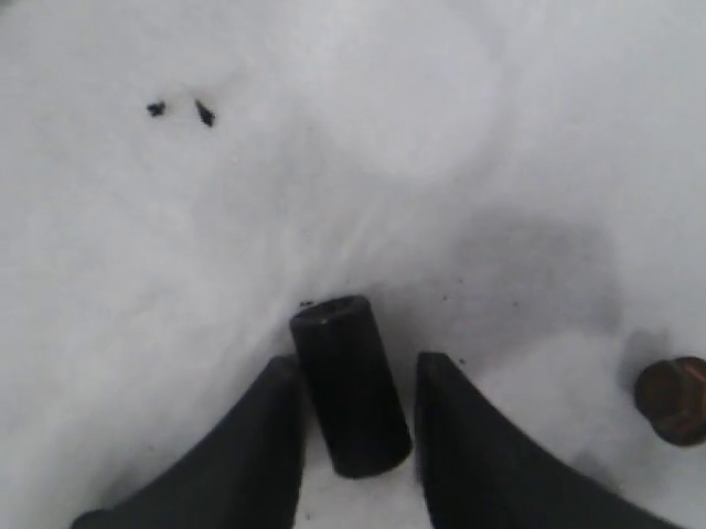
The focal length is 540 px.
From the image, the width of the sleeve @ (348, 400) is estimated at 18 mm.
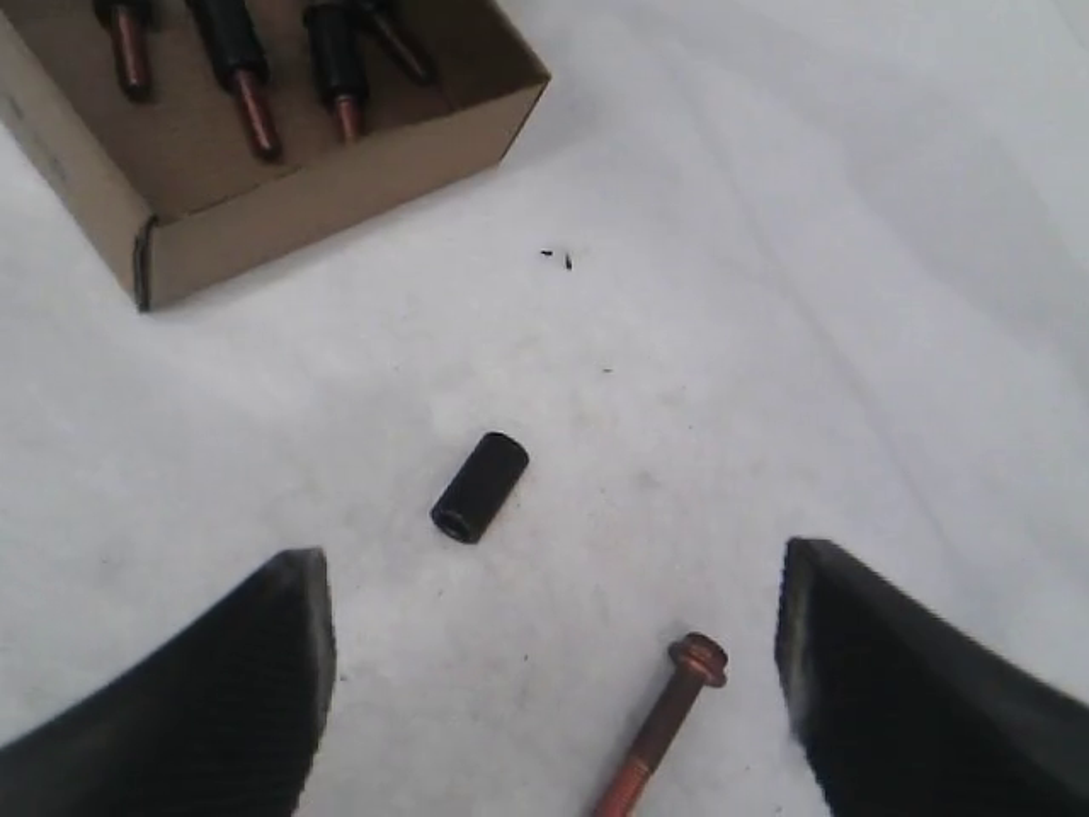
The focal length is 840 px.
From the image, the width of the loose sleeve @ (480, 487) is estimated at 17 mm.
